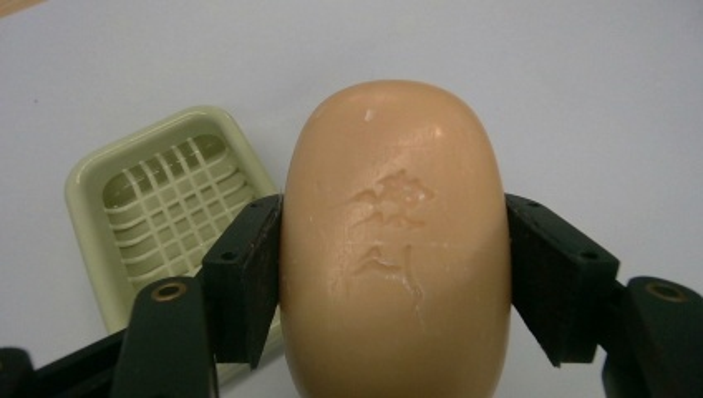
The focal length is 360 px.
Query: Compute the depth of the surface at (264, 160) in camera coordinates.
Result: ~20.7 centimetres
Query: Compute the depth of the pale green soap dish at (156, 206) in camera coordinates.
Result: ~17.9 centimetres
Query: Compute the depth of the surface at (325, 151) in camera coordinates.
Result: ~8.4 centimetres
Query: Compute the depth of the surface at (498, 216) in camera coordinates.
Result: ~8.4 centimetres
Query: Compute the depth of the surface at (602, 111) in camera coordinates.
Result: ~22.0 centimetres
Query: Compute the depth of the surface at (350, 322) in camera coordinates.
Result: ~7.3 centimetres
